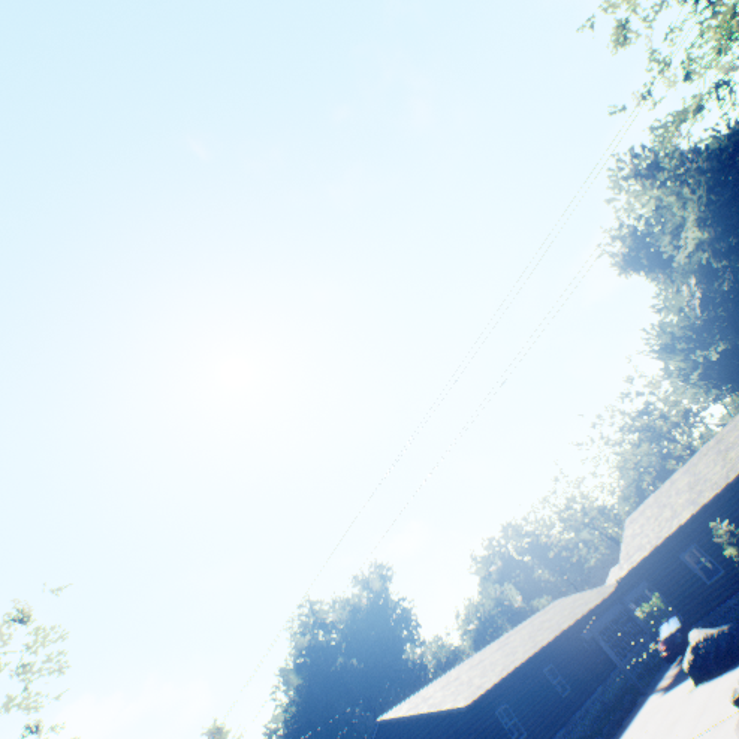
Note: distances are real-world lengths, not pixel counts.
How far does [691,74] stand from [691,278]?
18.3 metres

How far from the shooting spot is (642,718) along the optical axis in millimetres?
19004

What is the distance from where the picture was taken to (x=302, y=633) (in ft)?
255

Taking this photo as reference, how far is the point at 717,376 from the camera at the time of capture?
3884 centimetres

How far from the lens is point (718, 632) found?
56.3 feet

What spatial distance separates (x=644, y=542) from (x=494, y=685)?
33.8 ft

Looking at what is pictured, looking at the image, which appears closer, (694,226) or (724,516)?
(724,516)

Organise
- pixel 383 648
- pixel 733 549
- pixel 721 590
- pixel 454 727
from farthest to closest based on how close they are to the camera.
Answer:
pixel 383 648, pixel 454 727, pixel 721 590, pixel 733 549

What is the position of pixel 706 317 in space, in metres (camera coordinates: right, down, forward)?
(26.64, -3.99, 36.06)

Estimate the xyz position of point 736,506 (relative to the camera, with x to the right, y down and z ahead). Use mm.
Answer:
(16566, 6173, 20254)

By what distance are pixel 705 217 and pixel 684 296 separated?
6527 mm

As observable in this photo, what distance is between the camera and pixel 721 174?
35.5 metres

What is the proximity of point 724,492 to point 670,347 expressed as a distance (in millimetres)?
19293

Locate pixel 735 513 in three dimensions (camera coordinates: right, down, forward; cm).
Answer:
(1653, 652, 2029)

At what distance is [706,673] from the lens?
55.2 ft

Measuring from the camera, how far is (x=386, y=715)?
25.0 metres

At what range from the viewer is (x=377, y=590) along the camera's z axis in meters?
78.1

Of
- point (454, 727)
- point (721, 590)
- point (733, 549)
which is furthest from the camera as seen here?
point (454, 727)

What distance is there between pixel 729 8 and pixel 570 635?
32.4m

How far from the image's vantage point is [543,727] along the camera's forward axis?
23330 millimetres

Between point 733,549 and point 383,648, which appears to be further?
point 383,648

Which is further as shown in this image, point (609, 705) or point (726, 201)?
point (726, 201)

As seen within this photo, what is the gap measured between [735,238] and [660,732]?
29.7m
